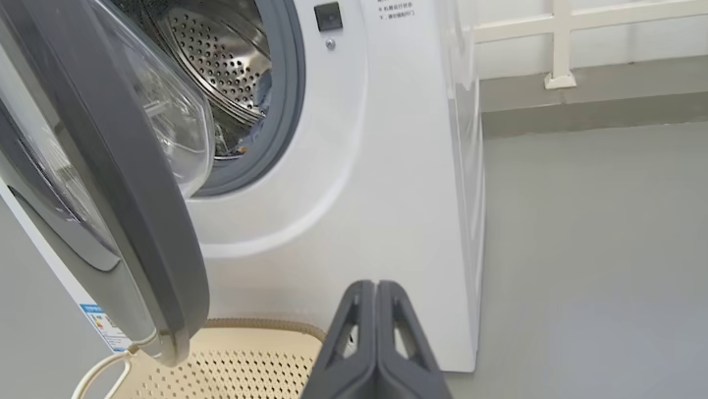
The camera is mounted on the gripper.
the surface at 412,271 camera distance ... 519 millimeters
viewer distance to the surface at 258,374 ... 616 millimeters
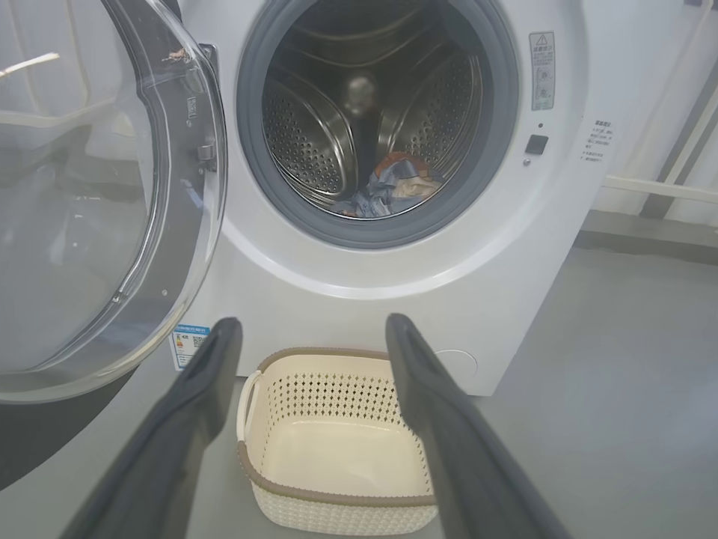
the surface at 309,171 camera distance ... 730 millimeters
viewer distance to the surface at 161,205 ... 325 millimeters
